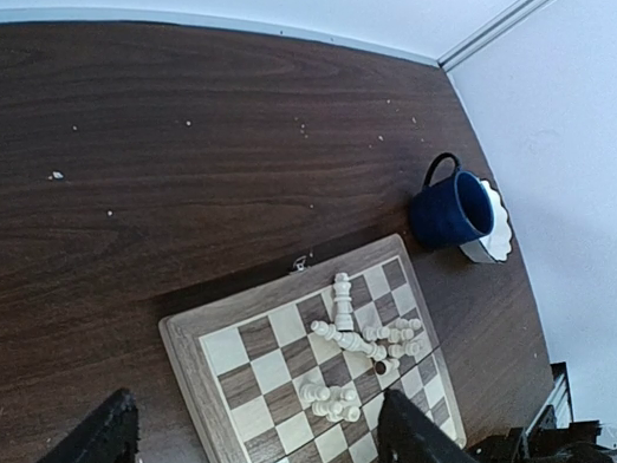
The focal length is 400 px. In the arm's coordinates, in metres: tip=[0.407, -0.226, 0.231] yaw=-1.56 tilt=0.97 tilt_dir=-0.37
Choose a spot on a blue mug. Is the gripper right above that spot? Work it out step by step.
Blue mug: pixel (450, 213)
Spot straight below the gripper: (120, 388)
Gap right in the image ≈ 0.339 m
Gap up in the image ≈ 0.190 m
Image right, in the arm's axes = (cos(yaw), sin(yaw)) = (cos(-1.56), sin(-1.56)) = (0.011, -1.000)
Image up, in the arm's axes = (-sin(yaw), cos(yaw)) = (1.000, 0.011)
Move = gap right * image right + gap up * image up = 0.339 * (0.011, -1.000) + 0.190 * (1.000, 0.011) = (0.194, -0.337) m
New position = tip + move = (0.407, -0.226) + (0.194, -0.337) = (0.601, -0.563) m
Distance to move = sqrt(0.194^2 + (-0.337)^2) = 0.389 m
Lined up (within 0.02 m)? 0.389 >= 0.02, so no
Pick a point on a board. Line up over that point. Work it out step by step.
Board: pixel (242, 351)
Spot straight below the gripper: (120, 388)
Gap right in the image ≈ 0.090 m
Gap up in the image ≈ 0.035 m
Image right, in the arm's axes = (cos(yaw), sin(yaw)) = (cos(-1.56), sin(-1.56)) = (0.011, -1.000)
Image up, in the arm's axes = (-sin(yaw), cos(yaw)) = (1.000, 0.011)
Move = gap right * image right + gap up * image up = 0.090 * (0.011, -1.000) + 0.035 * (1.000, 0.011) = (0.036, -0.090) m
New position = tip + move = (0.407, -0.226) + (0.036, -0.090) = (0.443, -0.316) m
Distance to move = sqrt(0.036^2 + (-0.090)^2) = 0.097 m
Lined up before moving (within 0.02 m)? 0.097 >= 0.02, so no
